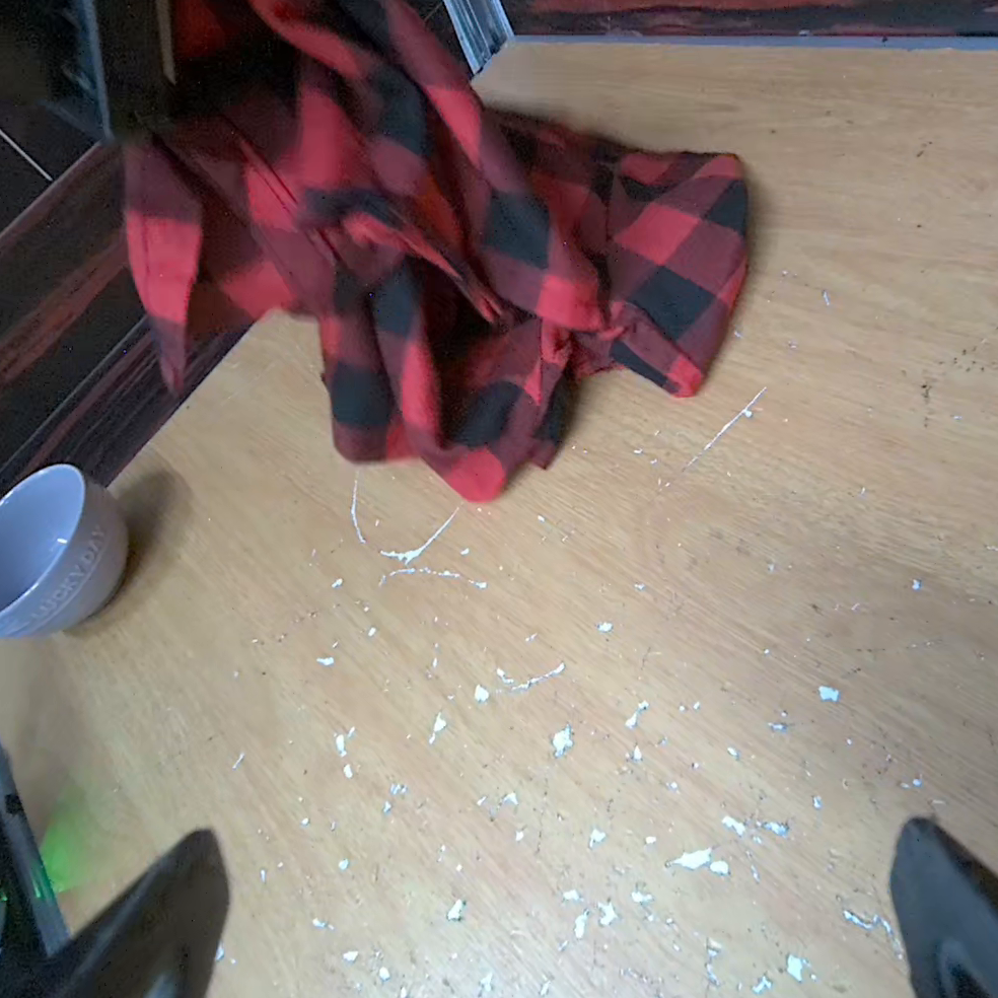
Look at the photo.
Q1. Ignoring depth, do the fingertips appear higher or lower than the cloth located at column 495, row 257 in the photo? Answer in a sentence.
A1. In the photo, the fingertips appear lower than the cloth located at column 495, row 257.

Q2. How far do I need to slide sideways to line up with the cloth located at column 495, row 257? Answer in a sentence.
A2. The lateral shift required before the jaws line up with the cloth is 2.0 cm to the left.

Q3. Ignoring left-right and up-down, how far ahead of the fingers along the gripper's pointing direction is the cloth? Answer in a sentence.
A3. Moving straight along its axis, the tool tip reaches the level of the cloth after 28.8 cm.

